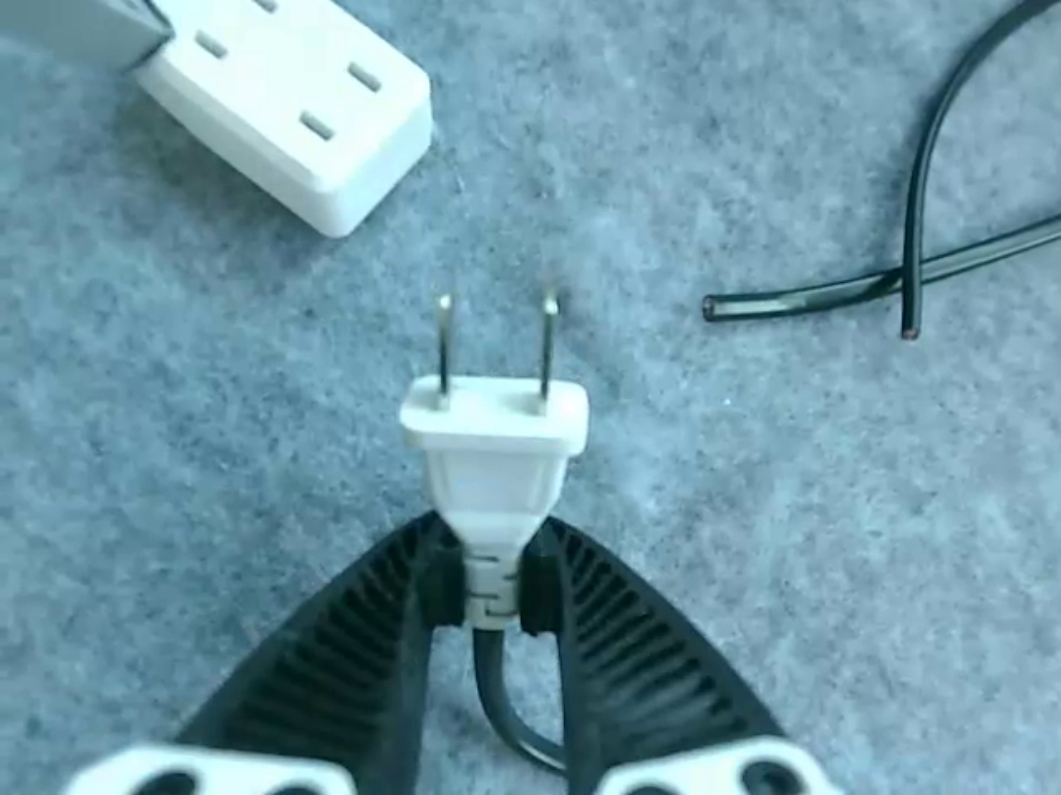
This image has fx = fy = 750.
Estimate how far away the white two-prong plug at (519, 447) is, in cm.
10.6
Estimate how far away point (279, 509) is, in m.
0.130
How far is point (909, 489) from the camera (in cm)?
15.2
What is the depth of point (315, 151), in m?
0.119
